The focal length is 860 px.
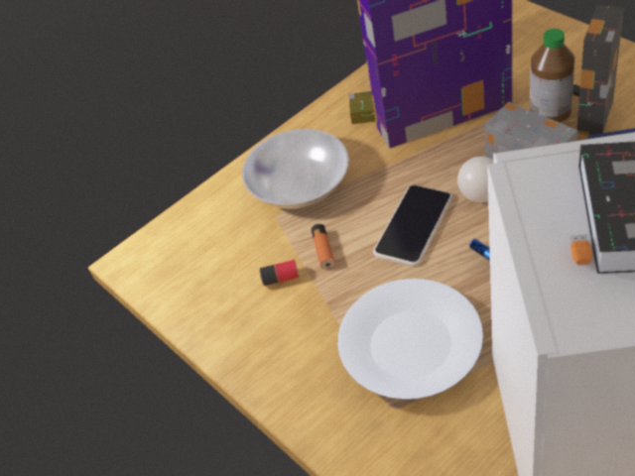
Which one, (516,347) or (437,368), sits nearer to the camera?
(516,347)

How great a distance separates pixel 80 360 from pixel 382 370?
1503 millimetres

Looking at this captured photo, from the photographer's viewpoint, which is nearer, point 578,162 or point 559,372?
point 559,372

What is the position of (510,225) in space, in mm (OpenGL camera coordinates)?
(170, 11, -752)

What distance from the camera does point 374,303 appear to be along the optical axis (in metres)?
1.12

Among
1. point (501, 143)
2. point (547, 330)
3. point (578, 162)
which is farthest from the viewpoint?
point (501, 143)

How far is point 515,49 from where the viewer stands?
1.44 m

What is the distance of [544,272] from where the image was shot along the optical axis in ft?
2.34

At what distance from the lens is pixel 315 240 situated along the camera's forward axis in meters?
1.21

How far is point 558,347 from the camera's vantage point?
26.10 inches

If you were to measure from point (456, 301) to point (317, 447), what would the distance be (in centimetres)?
25.6

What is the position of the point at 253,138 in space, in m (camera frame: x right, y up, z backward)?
(-0.212, 0.330, -2.864)

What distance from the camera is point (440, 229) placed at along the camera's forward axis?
3.941ft

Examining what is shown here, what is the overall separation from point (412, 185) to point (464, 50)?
8.29 inches

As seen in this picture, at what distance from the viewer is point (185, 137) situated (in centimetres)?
292.6

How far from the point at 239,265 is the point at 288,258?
2.74 inches

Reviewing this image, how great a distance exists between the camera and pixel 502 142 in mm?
1222
